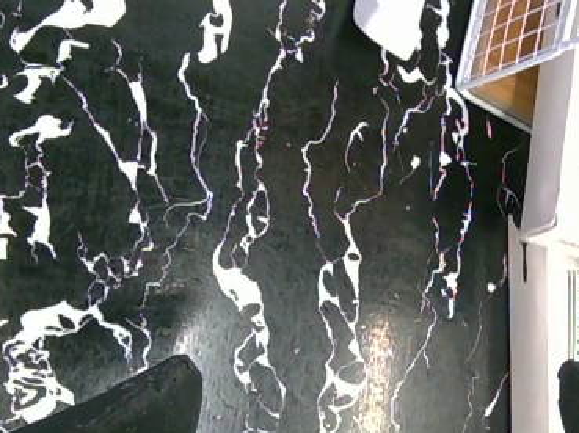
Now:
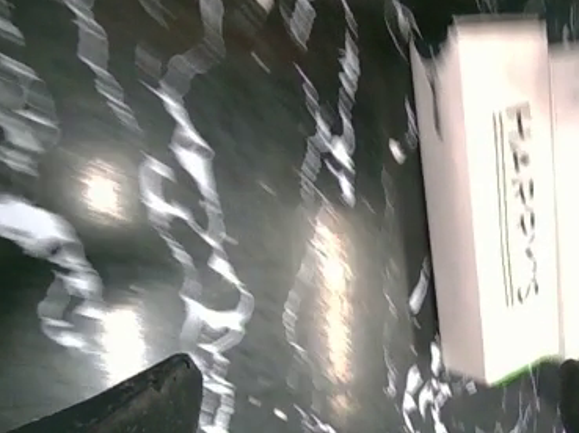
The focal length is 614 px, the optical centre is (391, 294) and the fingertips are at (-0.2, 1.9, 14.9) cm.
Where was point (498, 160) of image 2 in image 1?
[569, 306]
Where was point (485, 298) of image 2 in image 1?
[553, 417]
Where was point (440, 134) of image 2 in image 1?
[525, 278]
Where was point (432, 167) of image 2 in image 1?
[517, 303]
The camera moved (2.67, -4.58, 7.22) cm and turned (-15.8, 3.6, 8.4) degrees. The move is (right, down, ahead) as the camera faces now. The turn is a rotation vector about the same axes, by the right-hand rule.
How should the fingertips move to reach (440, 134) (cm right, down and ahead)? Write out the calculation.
Same point in image 1: (525, 278)
Lens distortion: small
Corrected for the turn = (525, 278) rotated by (15.8, -3.6, -8.4) degrees = (474, 87)
Shift in y = 87 - 134 = -47 px
Pixels from centre = 87 - 294 = -207 px
Depth = (focal length * move down - pixels from centre * move ahead) / shift = (614 * (-4.58) - (-207) * 7.22) / (-47) = (-2812.12 - (-1494.54)) / (-47) = -1317.58 / (-47) = 28.0 cm
Right of the camera = (x - centre x) * depth / focal length = (440 - 391) * 28.0 / 614 = 2.2 cm
Down from the camera = (y - centre y) * depth / focal length = (134 - 294) * 28.0 / 614 = -7.3 cm
Offset = (right, down, depth) - fingertips = (2.2, -7.3, 28.0) - (-0.2, 1.9, 14.9) = (2.4, -9.2, 13.1) cm
Between the fingers? no
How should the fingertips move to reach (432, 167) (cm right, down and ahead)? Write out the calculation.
Same point in image 1: (517, 303)
Lens distortion: small
Corrected for the turn = (517, 303) rotated by (15.8, -3.6, -8.4) degrees = (468, 115)
Shift in y = 115 - 167 = -52 px
Pixels from centre = 115 - 294 = -179 px
Depth = (focal length * move down - pixels from centre * move ahead) / shift = (614 * (-4.58) - (-179) * 7.22) / (-52) = (-2812.12 - (-1292.38)) / (-52) = -1519.74 / (-52) = 29.2 cm
Right of the camera = (x - centre x) * depth / focal length = (432 - 391) * 29.2 / 614 = 1.9 cm
Down from the camera = (y - centre y) * depth / focal length = (167 - 294) * 29.2 / 614 = -6.0 cm
Offset = (right, down, depth) - fingertips = (1.9, -6.0, 29.2) - (-0.2, 1.9, 14.9) = (2.1, -7.9, 14.3) cm
Between the fingers? no
